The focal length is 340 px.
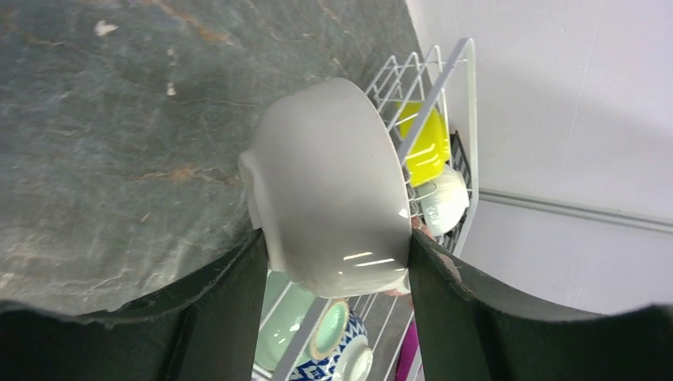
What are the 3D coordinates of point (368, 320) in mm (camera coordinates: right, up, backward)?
(44, -215, -572)

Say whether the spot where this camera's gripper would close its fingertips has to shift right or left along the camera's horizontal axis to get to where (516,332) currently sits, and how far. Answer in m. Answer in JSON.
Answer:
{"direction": "right", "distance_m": 0.028}

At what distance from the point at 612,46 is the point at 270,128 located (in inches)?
21.80

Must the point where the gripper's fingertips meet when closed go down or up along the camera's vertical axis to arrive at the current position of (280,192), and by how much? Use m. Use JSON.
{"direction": "up", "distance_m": 0.018}

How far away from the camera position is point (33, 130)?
0.170 meters

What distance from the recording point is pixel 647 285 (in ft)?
2.582

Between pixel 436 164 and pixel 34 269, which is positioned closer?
pixel 34 269

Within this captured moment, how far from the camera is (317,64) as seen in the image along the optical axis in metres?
0.347

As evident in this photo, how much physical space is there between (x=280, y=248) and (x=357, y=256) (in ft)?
0.099

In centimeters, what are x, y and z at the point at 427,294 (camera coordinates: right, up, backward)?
(2.6, -3.1, -10.2)

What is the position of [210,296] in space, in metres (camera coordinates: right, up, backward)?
(-0.030, -0.024, -0.077)

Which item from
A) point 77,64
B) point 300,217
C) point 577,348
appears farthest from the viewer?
point 77,64

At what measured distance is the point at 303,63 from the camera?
1.075ft

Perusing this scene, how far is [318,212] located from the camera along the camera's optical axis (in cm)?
12.6

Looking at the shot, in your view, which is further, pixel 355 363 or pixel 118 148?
pixel 355 363

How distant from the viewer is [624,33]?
1.473ft

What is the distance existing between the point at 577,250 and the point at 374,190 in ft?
3.152

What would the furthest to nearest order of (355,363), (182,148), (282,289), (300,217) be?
(355,363) → (282,289) → (182,148) → (300,217)

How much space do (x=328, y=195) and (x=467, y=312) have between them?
0.220ft

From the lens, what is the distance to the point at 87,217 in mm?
197

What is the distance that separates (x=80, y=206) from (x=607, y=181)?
0.939 metres

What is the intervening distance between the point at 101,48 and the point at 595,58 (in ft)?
1.972

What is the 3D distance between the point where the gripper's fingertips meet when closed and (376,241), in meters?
0.025

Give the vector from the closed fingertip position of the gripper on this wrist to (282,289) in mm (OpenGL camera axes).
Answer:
(-44, -57, -117)

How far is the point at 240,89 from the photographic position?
10.67 inches

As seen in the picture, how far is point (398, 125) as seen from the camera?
0.378 metres

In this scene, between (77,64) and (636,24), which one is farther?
(636,24)
